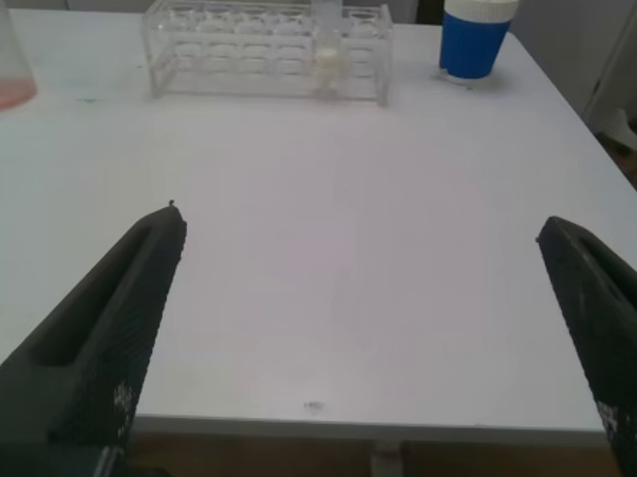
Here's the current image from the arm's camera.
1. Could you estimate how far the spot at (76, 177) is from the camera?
The depth is 376 millimeters.
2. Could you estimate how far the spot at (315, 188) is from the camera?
The depth is 373 millimeters.
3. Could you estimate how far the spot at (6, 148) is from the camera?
The depth is 402 millimeters.
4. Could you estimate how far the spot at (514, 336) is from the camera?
The depth is 274 millimeters.
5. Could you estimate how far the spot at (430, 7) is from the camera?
The depth is 1220 millimeters.
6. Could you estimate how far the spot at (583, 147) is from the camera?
The depth is 429 millimeters.
